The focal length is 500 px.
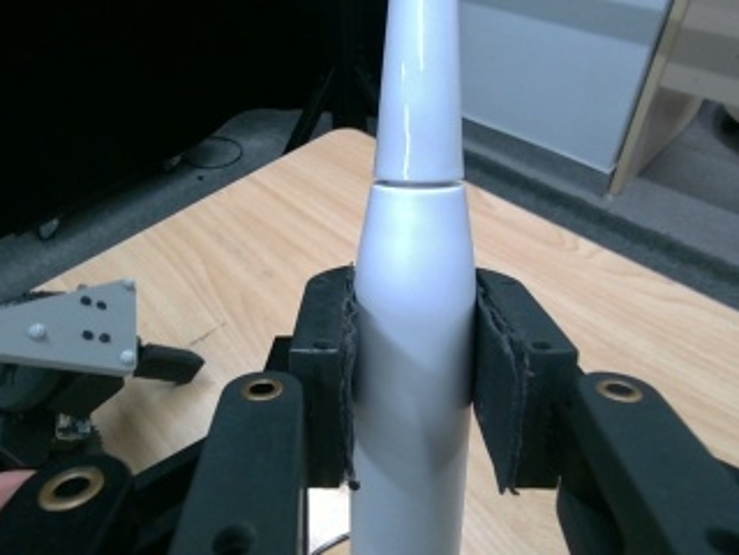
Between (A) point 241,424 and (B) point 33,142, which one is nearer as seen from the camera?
(A) point 241,424

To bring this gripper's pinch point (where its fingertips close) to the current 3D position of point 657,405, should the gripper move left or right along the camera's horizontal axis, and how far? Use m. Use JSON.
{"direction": "right", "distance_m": 0.030}

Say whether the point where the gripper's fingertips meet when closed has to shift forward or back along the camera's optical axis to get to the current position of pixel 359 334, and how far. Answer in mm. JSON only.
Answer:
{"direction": "back", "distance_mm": 20}

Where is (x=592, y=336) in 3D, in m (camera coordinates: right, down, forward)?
(0.156, 0.041, 0.352)

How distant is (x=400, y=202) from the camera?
0.284ft

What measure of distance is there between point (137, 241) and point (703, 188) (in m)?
1.491

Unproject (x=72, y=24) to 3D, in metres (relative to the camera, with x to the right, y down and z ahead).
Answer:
(-0.710, -0.605, 1.187)

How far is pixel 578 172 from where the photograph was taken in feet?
4.647

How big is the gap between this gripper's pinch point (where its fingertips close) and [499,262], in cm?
31.1

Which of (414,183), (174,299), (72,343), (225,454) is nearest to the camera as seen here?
(225,454)

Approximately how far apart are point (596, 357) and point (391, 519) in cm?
28.3

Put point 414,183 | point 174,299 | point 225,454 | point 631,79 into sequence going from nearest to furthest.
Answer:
point 225,454 → point 414,183 → point 174,299 → point 631,79

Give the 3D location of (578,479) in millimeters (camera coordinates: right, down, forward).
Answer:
(29, 28, 70)

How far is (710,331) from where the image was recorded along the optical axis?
0.350m

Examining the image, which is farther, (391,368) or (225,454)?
(391,368)

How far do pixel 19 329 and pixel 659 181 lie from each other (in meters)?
1.588

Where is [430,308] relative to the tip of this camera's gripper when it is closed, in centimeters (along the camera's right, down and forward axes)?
(0.2, -0.1, -2.5)

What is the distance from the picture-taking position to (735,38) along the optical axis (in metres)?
1.018

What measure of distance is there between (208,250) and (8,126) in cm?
111.5

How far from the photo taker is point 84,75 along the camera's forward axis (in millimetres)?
1262

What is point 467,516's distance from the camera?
0.272 metres

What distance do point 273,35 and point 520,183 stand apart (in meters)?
0.912

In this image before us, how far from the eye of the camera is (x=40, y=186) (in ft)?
4.366

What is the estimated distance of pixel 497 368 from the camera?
83 millimetres

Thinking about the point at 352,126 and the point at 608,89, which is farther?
the point at 352,126

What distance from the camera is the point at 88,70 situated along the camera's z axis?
126.2 centimetres

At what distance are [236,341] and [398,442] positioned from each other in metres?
0.291
